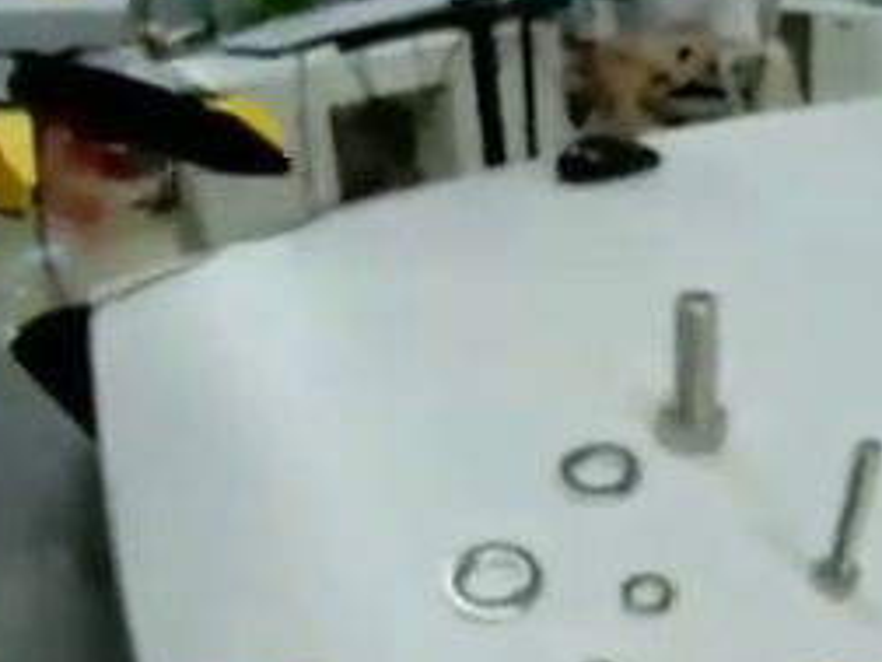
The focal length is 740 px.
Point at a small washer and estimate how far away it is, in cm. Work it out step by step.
Location: (495, 583)
Edges: (449, 579), (540, 579)
Size in pixels = 540 - 449 = 91 px
Actual size ≈ 3.3 cm
Depth = focal length * actual size / size in pixels = 740 * 3.3 / 91 = 26.8 cm
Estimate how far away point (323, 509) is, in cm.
29.5
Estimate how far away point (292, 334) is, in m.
0.440
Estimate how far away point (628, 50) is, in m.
2.236
